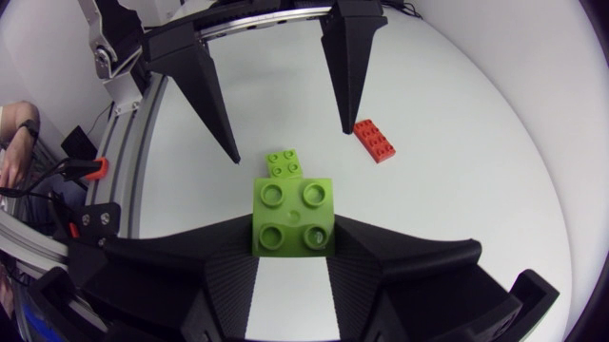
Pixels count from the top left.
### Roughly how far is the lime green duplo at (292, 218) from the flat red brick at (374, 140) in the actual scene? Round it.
~22 cm

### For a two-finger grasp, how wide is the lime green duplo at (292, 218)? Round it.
Somewhere near 3 cm.

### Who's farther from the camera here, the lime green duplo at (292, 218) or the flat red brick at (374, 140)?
The flat red brick is further.

